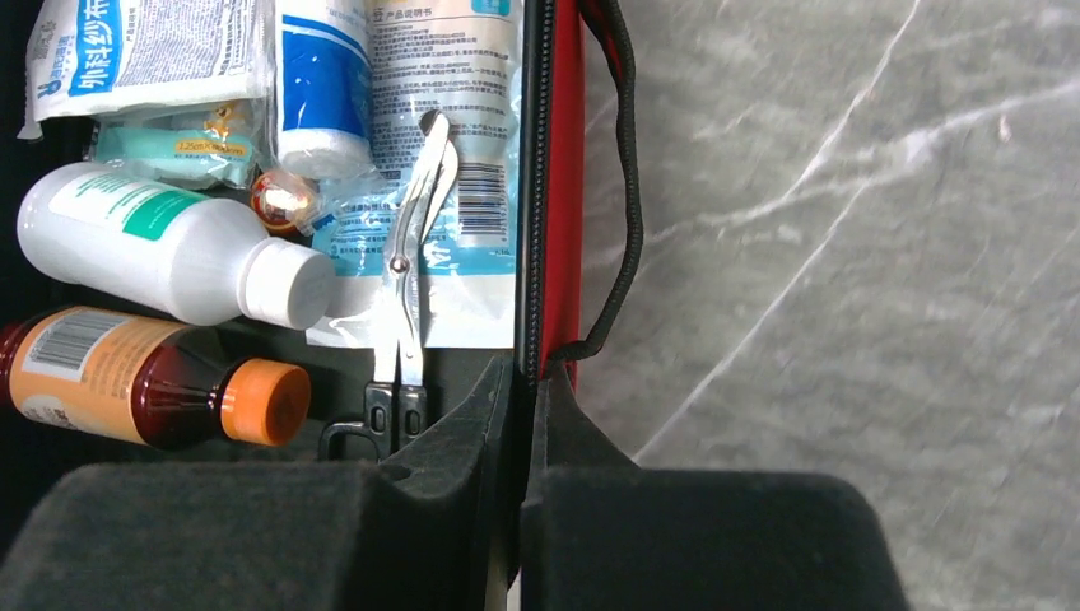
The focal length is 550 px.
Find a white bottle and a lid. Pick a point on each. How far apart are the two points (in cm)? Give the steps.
White bottle: pixel (129, 236), depth ≈ 17.5 cm
Lid: pixel (268, 388), depth ≈ 18.1 cm
Gap in the image plane ≈ 6.5 cm
Depth gap = 18.1 − 17.5 = 0.6 cm
Total distance = √(gap in the image plane² + depth gap²) = √(6.5² + 0.6²) = 6.5 cm
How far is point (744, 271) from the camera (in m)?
0.207
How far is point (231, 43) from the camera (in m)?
0.184
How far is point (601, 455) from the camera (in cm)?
8.4
